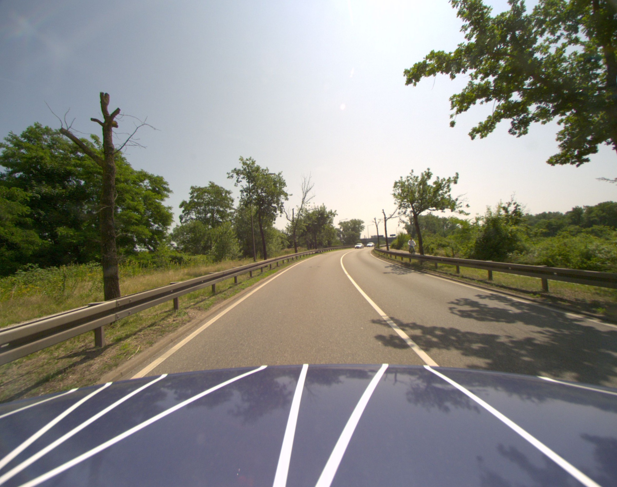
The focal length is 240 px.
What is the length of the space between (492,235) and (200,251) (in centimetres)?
2857

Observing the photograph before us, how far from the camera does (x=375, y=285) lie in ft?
30.7

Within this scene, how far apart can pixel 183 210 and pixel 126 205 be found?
2211 cm

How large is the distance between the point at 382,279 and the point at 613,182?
499 inches

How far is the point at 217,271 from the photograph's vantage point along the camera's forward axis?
15.9 m

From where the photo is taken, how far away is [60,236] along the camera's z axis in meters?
17.3

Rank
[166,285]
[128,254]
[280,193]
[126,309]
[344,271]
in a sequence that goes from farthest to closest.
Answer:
[128,254] → [280,193] → [344,271] → [166,285] → [126,309]

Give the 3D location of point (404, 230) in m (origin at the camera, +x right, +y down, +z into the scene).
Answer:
(14.53, -1.96, 36.00)

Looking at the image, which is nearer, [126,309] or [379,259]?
[126,309]

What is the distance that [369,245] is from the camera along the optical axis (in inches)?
3040

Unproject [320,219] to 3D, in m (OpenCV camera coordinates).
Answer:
(2.03, -3.91, 39.40)

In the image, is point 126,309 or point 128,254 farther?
point 128,254

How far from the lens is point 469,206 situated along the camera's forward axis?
15099 millimetres

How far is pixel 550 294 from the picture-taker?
6.46m

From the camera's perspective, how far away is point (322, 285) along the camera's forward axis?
31.7ft

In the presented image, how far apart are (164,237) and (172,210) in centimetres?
383

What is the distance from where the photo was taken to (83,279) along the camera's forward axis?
1182 cm

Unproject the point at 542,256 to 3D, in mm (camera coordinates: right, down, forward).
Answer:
(9971, 542, 10162)

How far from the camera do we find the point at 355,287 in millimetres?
9054

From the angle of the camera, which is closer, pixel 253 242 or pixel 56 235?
pixel 56 235

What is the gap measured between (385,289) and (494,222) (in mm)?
9566

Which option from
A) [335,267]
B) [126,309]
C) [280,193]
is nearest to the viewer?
[126,309]

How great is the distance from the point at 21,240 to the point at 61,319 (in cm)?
1257
